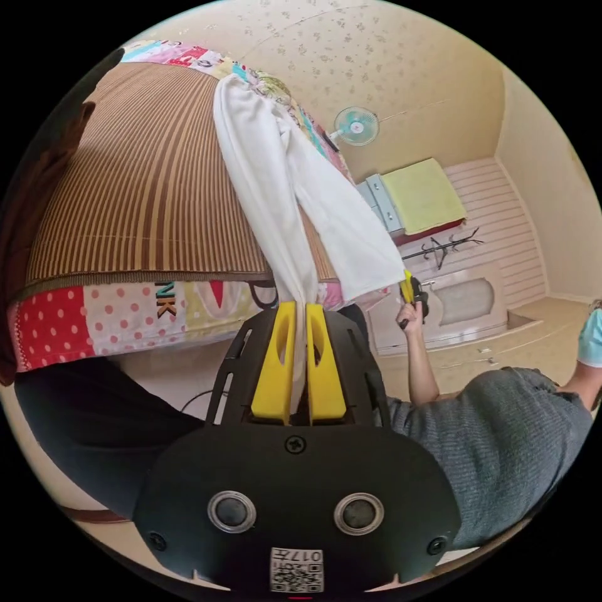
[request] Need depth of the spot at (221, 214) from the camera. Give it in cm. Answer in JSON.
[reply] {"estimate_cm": 28.7}
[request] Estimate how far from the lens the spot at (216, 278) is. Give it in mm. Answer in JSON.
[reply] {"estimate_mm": 266}
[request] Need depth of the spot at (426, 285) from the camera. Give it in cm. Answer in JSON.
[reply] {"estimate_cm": 263.3}
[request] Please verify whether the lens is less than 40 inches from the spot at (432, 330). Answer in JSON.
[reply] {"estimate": false}
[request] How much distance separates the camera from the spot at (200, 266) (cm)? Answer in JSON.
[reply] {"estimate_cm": 24.4}
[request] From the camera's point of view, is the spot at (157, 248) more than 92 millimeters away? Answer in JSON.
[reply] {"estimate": true}
